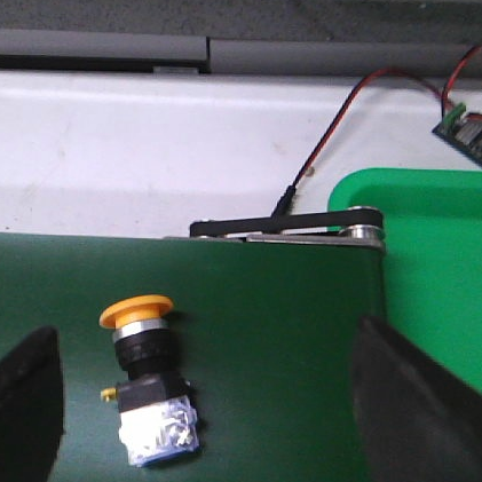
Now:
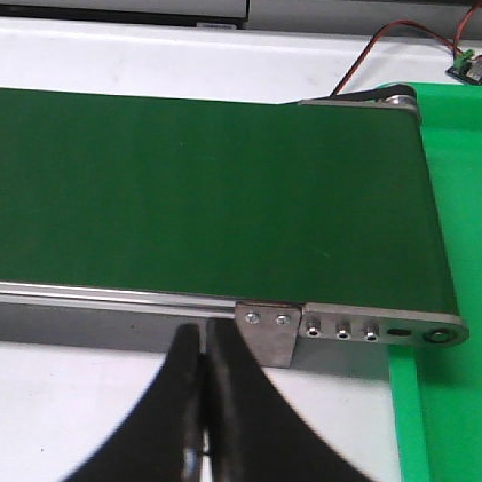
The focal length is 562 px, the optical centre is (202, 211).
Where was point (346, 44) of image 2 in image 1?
[322, 93]
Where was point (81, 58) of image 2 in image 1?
[24, 126]
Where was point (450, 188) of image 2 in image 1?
[426, 298]
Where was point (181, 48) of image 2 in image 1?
[135, 106]
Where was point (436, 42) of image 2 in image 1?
[426, 89]
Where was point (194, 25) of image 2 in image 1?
[150, 71]
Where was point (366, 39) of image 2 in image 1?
[347, 86]
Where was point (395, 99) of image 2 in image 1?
[359, 229]
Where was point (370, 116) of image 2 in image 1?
[328, 254]
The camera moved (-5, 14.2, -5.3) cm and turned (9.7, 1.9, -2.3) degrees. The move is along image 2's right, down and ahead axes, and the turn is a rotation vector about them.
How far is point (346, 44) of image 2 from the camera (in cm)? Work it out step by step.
In image 1: (322, 93)
Lens distortion: small
Corrected for the turn = (322, 93) rotated by (-9.7, -1.9, 2.3) degrees = (303, 195)
Parallax in y = 195 - 44 = 151 px
Pixels from centre = 195 - 211 = -16 px
Depth = (focal length * move down - pixels from centre * move ahead) / parallax = (562 * 14.2 - (-16) * (-5.3)) / 151 = (7980.4 - 84.8) / 151 = 7895.6 / 151 = 52.3 cm
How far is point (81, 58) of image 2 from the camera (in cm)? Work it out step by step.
In image 1: (24, 126)
Lens distortion: small
Corrected for the turn = (24, 126) rotated by (-9.7, -1.9, 2.3) degrees = (7, 214)
Parallax in y = 214 - 58 = 156 px
Pixels from centre = 214 - 211 = 3 px
Depth = (focal length * move down - pixels from centre * move ahead) / parallax = (562 * 14.2 - 3 * (-5.3)) / 156 = (7980.4 - (-15.9)) / 156 = 7996.3 / 156 = 51.3 cm
